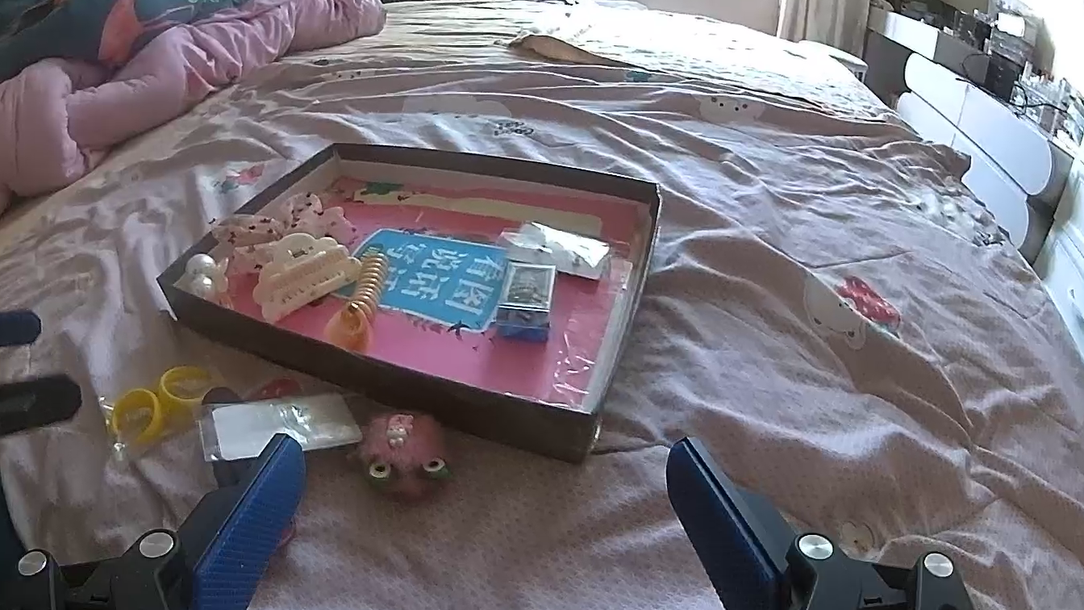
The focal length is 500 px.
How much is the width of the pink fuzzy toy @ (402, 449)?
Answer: 0.035 meters.
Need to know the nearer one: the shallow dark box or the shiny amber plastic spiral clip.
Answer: The shallow dark box.
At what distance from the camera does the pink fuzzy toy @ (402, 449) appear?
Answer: 0.205 meters.
